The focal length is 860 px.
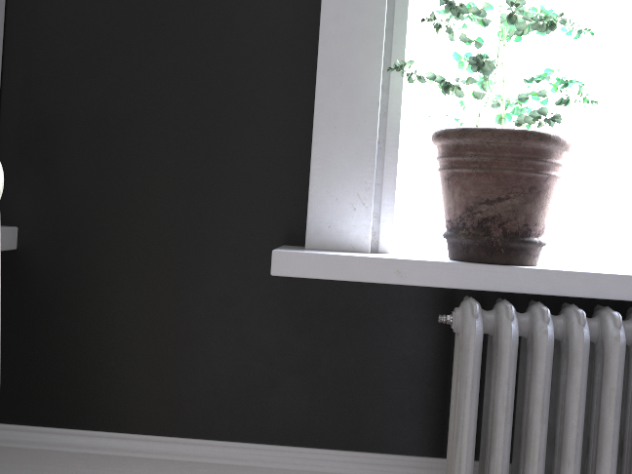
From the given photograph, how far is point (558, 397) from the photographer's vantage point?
2224mm

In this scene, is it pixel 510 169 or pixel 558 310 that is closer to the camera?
pixel 510 169

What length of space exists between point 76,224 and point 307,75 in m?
0.81

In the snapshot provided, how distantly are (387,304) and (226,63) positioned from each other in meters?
0.84

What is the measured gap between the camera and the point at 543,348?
2.10 m

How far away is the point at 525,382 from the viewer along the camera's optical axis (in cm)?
223

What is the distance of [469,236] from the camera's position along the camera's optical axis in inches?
87.3

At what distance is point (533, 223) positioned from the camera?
2.21 metres

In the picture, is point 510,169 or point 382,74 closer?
point 510,169

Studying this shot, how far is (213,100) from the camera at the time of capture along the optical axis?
252 cm

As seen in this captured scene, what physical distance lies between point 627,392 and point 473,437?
0.43 meters

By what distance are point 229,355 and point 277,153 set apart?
0.61 meters

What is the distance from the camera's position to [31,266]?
8.39 ft

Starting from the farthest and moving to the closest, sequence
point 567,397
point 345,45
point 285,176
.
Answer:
point 285,176, point 345,45, point 567,397

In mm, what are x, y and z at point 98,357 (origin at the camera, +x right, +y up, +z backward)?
(-641, -354, -2553)

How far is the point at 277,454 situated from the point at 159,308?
546 millimetres

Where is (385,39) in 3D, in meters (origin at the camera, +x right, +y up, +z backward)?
(0.19, 0.55, -2.40)

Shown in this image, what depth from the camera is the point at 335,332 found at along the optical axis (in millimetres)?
2517

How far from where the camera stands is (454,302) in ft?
8.20

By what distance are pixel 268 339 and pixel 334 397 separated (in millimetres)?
253

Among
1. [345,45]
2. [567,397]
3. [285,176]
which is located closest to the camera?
[567,397]

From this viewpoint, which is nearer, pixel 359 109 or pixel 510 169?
pixel 510 169

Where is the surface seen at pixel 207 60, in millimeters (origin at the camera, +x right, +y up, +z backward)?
(-316, 512, -2513)
